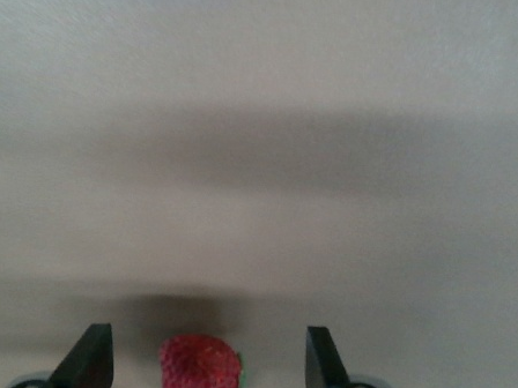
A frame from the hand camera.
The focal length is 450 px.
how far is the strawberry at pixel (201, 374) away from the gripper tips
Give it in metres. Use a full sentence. The Euclidean distance from the gripper fingertips to the strawberry at pixel (201, 374) is 0.014 metres.
